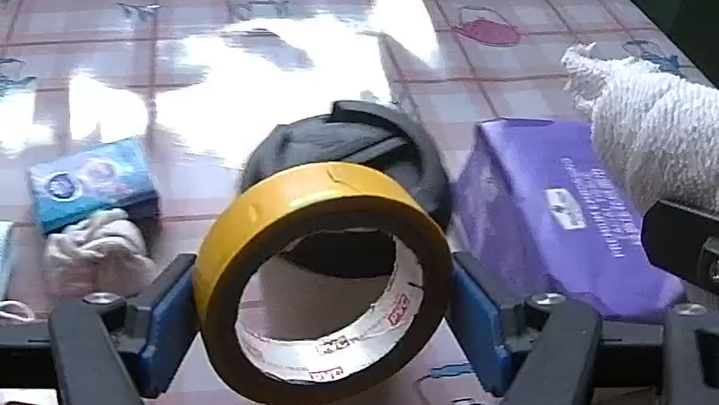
Query: If something is placed just left of the small blue packet at (108, 177) in the picture, is it on the side of the small blue packet at (108, 177) that faces the tape roll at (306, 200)?
Result: no
Query: If the photo is cropped starting at the lower edge, would the black lid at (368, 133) be removed before the purple soft pack?
Result: no
Query: If a push sent the small blue packet at (108, 177) sliding toward the black lid, which direction would it head from the camera's viewpoint, right or left?
Result: right
Query: Someone faces the lens and wants the purple soft pack. Starting from the tape roll, which way should they reach, their left or right?
Result: left
Query: Suppose the image is mirrored top-to-bottom; is the purple soft pack then positioned higher in it than the black lid?
Result: yes
Query: With +z pointing forward from the camera, does the black lid have the greater z coordinate compared with the tape roll?
Result: yes
